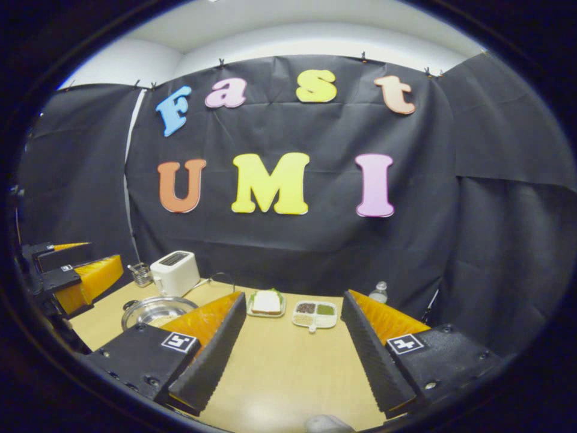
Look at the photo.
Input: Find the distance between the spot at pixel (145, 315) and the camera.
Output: 15.2in
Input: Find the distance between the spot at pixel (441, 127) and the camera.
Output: 24.9in
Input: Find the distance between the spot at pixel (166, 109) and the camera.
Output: 33.2in
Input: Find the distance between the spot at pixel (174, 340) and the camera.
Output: 2.5in
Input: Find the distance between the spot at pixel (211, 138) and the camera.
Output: 32.8in
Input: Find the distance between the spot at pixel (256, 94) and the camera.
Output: 32.2in
